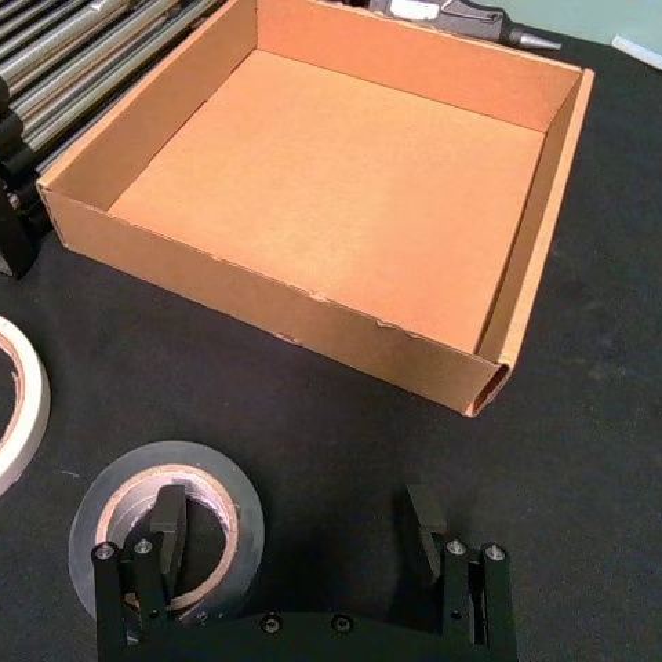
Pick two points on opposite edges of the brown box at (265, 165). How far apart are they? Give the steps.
Actual size ≈ 20.2 cm
Edges: (102, 117), (548, 249)
Size in the image = √((548 − 102)² + (249 − 117)²) = 465 px
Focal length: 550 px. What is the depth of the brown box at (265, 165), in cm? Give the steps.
Depth = focal length × actual size / size in the image = 550 × 20.2 / 465 = 23.9 cm
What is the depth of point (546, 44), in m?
0.34
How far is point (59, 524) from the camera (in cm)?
18.6
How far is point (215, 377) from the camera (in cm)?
21.9
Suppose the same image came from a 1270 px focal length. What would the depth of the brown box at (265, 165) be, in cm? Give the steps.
Depth = focal length × actual size / size in the image = 1270 × 20.2 / 465 = 55.2 cm
